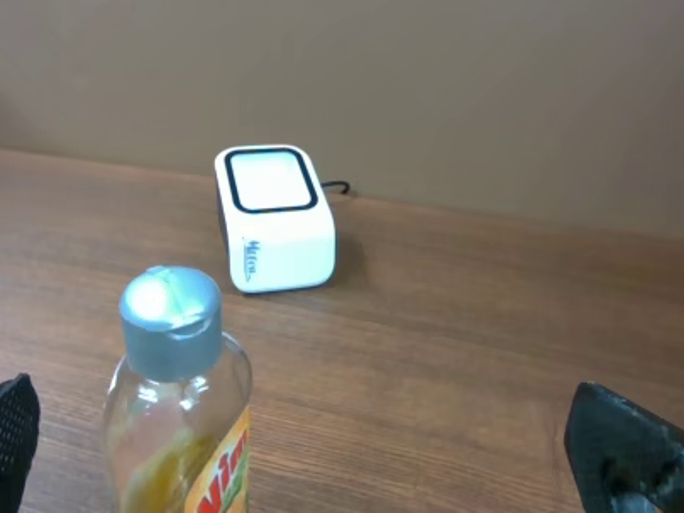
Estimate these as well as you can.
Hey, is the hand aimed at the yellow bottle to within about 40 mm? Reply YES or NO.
NO
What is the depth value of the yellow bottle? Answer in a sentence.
The yellow bottle sits about 177 mm away.
